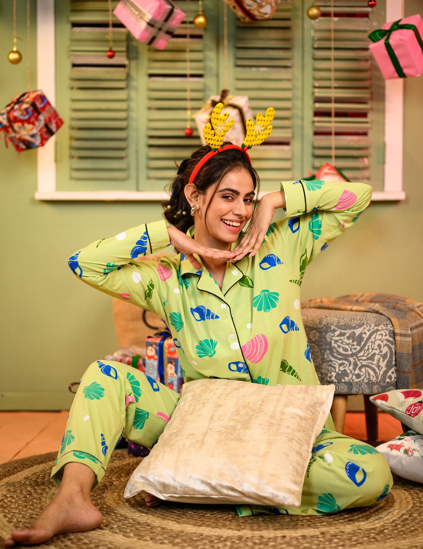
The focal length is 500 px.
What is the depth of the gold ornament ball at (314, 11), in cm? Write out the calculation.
Endpoints: (310, 6), (318, 18)
Physical size ≈ 6.7 cm
Apparent size = √((318 - 310)² + (18 - 6)²) = 14 px
Depth = focal length × physical size / apparent size = 500 × 6.7 / 14 = 239.3 cm
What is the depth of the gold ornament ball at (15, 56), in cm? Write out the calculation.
Endpoints: (9, 51), (20, 62)
Physical size ≈ 7.4 cm
Apparent size = √((20 - 9)² + (62 - 51)²) = 16 px
Depth = focal length × physical size / apparent size = 500 × 7.4 / 16 = 231.2 cm
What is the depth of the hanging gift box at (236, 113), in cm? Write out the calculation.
Endpoints: (193, 116), (253, 116)
Physical size ≈ 28.0 cm
Apparent size = 253 - 193 = 60 px
Depth = focal length × physical size / apparent size = 500 × 28.0 / 60 = 233.3 cm
